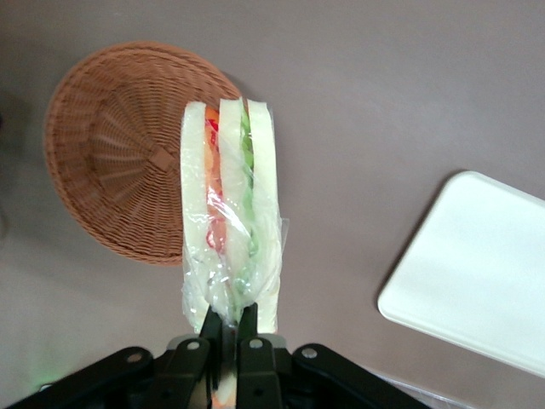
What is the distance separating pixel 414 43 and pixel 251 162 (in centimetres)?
35.6

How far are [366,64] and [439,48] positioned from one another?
9.3 centimetres

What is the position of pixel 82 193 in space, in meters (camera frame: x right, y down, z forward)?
(-0.273, -0.021, 0.465)

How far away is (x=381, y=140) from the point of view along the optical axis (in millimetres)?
459

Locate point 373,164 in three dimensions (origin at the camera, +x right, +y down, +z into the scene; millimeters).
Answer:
(141, -64, 470)

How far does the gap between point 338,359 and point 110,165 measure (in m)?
0.461

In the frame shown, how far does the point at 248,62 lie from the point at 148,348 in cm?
51.4

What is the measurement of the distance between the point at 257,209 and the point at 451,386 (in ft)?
2.068

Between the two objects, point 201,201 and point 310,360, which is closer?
point 310,360

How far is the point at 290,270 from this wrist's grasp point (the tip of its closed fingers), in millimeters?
375

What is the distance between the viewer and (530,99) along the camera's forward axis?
43.3cm

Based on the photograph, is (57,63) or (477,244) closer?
(57,63)

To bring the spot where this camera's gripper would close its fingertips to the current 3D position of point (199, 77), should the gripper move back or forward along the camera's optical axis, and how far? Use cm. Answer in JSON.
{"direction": "forward", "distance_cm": 23.7}

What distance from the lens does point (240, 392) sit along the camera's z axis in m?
0.085

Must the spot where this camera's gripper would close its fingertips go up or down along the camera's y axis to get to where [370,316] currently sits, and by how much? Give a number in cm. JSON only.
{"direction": "down", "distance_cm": 12.9}

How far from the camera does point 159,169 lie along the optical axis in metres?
0.470

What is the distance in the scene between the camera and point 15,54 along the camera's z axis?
1.456 feet

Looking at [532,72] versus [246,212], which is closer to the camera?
[246,212]

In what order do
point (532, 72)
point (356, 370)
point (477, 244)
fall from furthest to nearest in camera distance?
point (477, 244), point (532, 72), point (356, 370)

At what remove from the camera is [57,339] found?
60.1cm

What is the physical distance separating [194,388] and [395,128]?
1.437 feet

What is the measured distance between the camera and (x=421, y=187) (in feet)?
1.570

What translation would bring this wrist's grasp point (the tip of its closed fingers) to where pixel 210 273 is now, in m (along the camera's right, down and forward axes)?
(-0.017, -0.023, -0.012)

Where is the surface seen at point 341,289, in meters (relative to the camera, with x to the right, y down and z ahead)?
(0.108, 0.132, 0.541)

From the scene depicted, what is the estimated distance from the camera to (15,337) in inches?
23.77

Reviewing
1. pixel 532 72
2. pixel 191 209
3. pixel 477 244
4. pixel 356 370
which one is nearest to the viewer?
pixel 356 370

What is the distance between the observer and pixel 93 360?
61.3 centimetres
